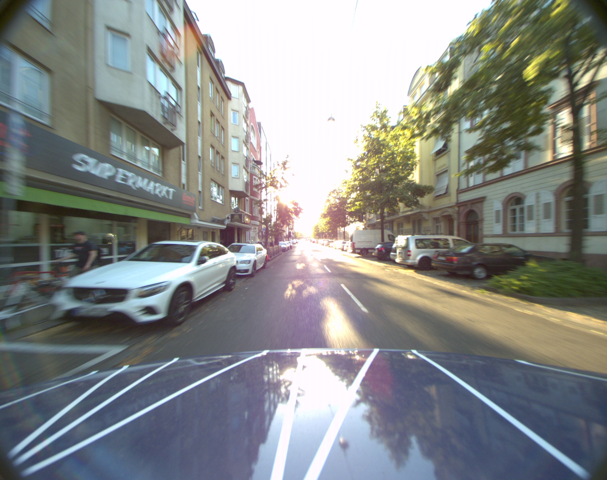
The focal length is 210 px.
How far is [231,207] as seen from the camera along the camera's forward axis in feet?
73.2

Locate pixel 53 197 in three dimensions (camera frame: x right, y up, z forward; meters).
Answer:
(-6.45, 1.14, 5.47)

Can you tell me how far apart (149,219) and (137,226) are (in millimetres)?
1348

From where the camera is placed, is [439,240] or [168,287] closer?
[168,287]

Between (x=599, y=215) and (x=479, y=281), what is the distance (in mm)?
6087

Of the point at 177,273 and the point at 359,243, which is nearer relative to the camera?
the point at 177,273

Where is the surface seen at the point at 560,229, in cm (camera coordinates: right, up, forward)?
(1235, 64, 1031)

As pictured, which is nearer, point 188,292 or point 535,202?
point 188,292

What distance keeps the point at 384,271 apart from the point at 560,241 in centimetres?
813

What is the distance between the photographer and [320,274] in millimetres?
10520

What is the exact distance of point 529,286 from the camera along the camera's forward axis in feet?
18.7

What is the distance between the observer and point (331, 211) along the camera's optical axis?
36994 mm

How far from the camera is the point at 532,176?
37.4ft

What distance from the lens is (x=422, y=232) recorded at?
72.7 feet

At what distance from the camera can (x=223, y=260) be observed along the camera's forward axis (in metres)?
6.61

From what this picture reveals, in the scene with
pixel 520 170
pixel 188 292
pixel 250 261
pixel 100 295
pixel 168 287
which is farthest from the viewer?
pixel 520 170

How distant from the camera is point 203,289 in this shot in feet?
16.7

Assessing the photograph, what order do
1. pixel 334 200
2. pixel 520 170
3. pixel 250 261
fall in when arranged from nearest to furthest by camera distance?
pixel 250 261, pixel 520 170, pixel 334 200

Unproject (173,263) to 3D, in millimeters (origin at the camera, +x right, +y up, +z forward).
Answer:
(-3563, -562, 5786)

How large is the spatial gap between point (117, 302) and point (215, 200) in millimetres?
16215

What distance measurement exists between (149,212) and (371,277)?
9.95 meters

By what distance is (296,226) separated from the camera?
2108 inches

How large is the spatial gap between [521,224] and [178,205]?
18843 millimetres
